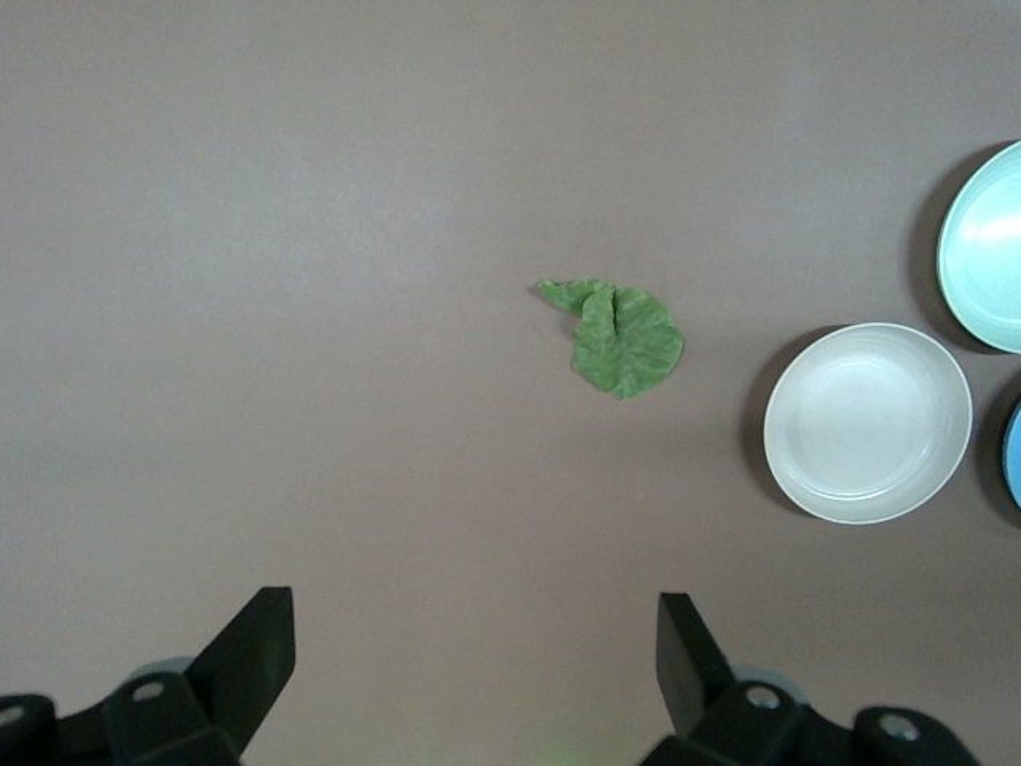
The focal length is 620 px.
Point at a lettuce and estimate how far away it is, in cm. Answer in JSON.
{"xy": [619, 335], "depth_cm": 59.6}
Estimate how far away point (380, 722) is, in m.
0.681
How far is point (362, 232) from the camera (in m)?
0.588
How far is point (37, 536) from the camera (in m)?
0.648
